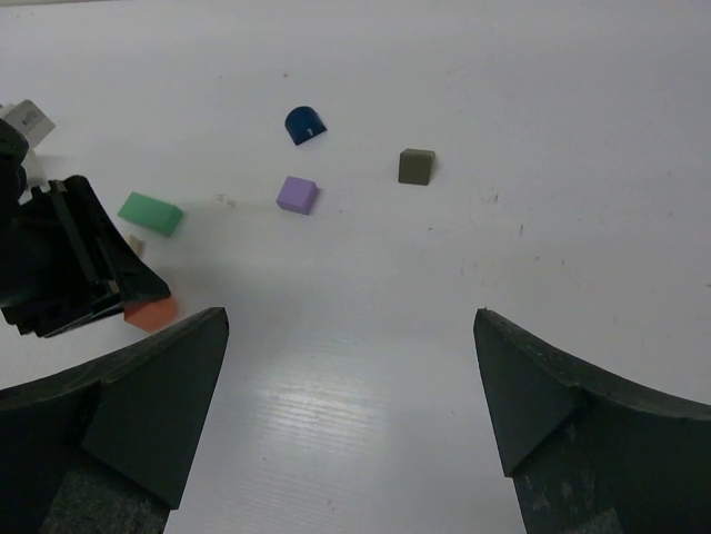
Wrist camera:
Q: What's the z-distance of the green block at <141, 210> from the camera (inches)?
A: Roughly 17 inches.
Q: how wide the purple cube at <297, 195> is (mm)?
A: My estimate is 32 millimeters.
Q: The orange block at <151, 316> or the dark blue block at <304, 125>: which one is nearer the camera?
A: The orange block is closest.
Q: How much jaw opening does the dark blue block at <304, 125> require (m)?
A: Just about 0.03 meters.
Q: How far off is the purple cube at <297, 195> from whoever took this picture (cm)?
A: About 41 centimeters from the camera.
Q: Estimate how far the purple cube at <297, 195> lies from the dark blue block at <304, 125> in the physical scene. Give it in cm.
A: Around 8 centimeters.
